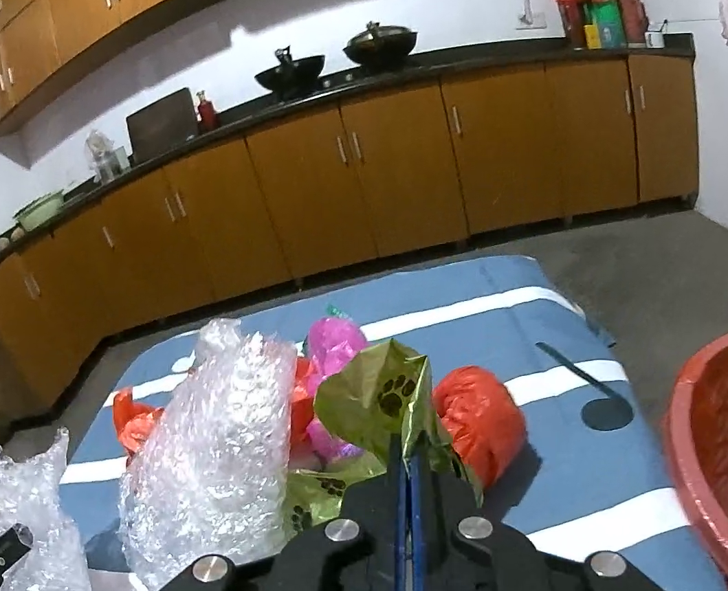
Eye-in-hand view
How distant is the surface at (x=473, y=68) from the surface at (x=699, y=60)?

104.4 cm.

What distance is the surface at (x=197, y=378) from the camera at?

26.4 cm.

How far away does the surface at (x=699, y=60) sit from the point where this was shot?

118.8 cm.

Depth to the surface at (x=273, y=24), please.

178.9 cm.

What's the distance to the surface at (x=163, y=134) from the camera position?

197.9 cm.

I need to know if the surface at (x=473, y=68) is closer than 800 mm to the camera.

No.

